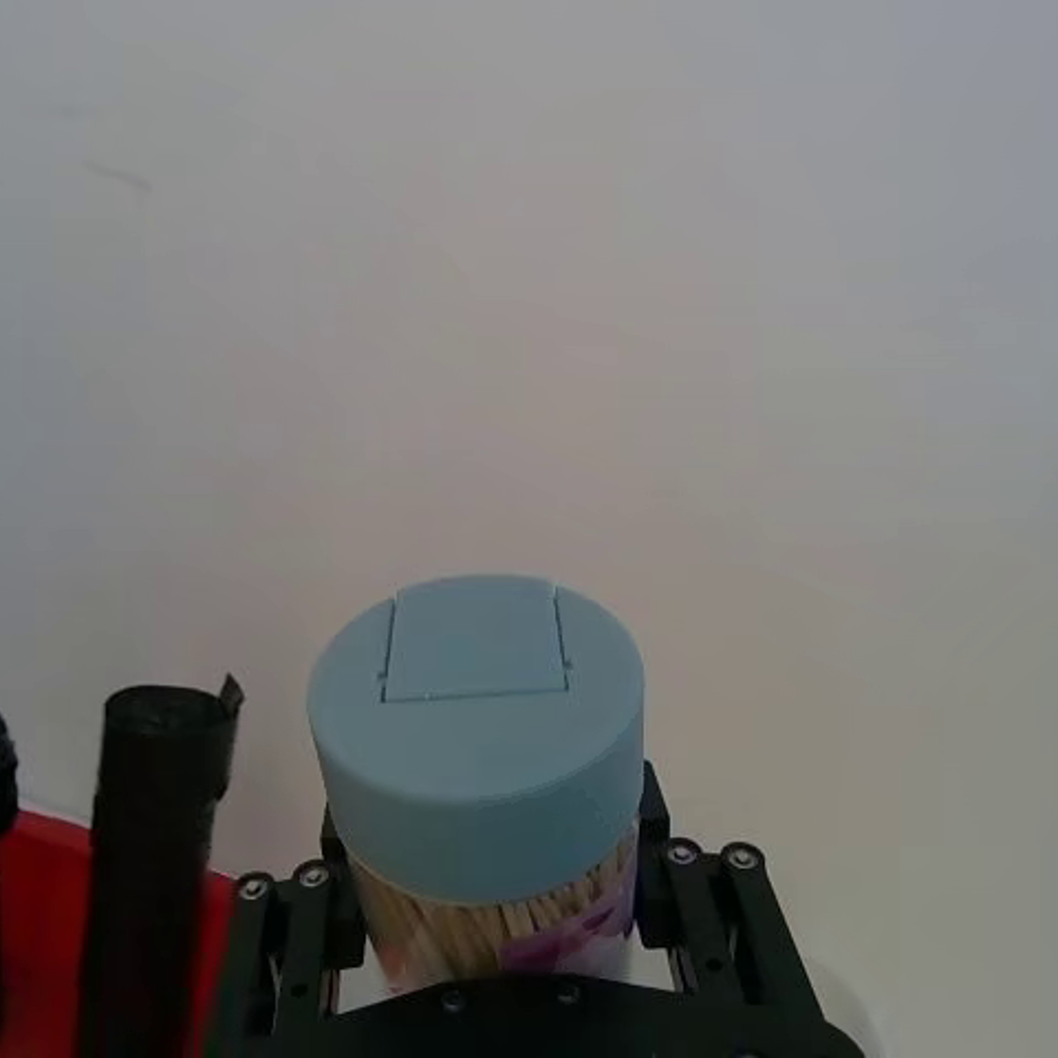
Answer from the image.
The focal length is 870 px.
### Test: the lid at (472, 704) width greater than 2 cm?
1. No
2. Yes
2. Yes

